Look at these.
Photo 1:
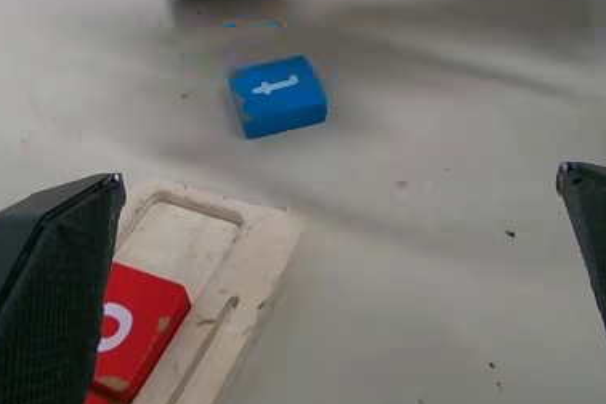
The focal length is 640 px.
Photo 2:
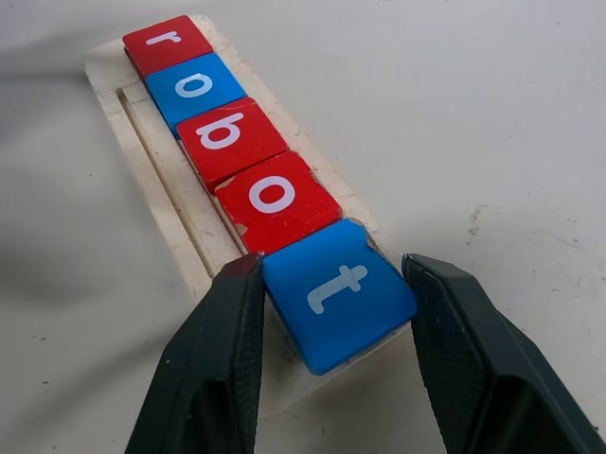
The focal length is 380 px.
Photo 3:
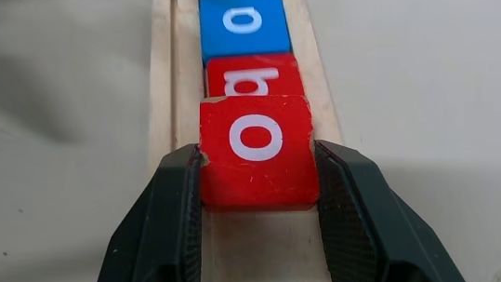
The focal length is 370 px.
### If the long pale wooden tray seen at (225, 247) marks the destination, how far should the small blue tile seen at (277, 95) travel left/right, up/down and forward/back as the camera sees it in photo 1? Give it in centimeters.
left 1.5 / down 4.8 / back 3.6

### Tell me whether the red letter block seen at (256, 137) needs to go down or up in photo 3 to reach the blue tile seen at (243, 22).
up

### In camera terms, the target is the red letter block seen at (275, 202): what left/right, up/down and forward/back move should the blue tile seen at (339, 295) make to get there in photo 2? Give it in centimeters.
left 1.7 / up 2.4 / forward 2.7

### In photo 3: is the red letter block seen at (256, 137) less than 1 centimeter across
no

